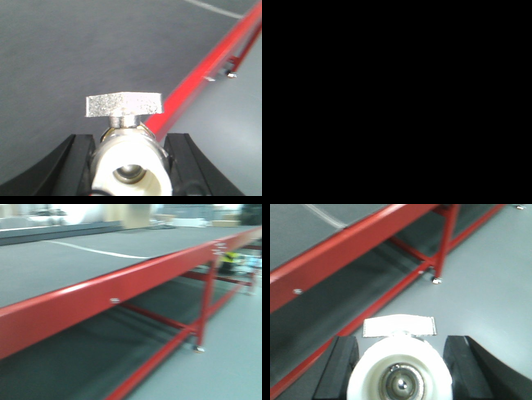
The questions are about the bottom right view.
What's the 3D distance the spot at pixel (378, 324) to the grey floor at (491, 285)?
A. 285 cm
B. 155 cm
B
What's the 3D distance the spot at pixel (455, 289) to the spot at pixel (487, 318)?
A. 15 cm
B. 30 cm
B
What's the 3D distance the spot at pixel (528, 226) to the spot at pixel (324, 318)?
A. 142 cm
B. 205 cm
B
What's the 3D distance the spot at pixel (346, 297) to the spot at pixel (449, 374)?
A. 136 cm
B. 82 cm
A
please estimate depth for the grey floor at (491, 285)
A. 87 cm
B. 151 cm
B
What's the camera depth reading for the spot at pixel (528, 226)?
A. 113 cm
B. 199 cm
B
